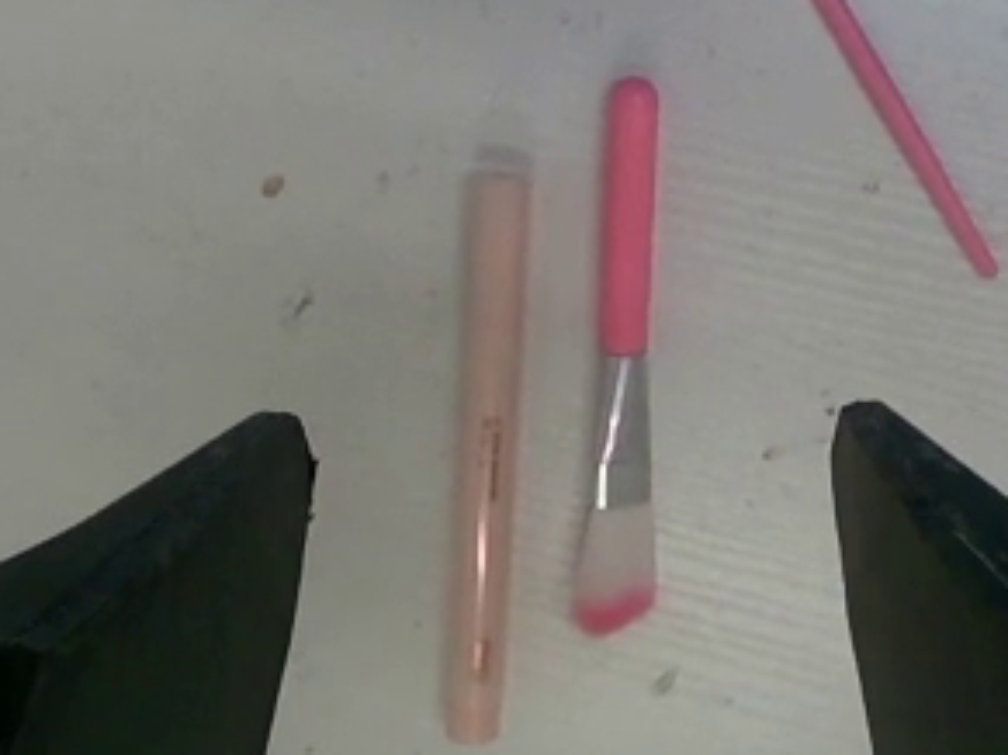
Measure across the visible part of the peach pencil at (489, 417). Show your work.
Physical size ≈ 13.7 cm
Opposite edges: (477, 743), (499, 151)
Size in the image = √((499 − 477)² + (743 − 151)²) = 592 px
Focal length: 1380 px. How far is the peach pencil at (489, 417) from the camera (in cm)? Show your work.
Depth = focal length × physical size ÷ size in the image = 1380 × 13.7 ÷ 592 = 31.9 cm
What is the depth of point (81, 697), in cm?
8.7
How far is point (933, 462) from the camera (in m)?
0.120
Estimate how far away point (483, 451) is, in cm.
30.6
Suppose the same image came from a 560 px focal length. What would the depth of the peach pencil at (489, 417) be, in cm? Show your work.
Depth = focal length × physical size ÷ size in the image = 560 × 13.7 ÷ 592 = 13.0 cm
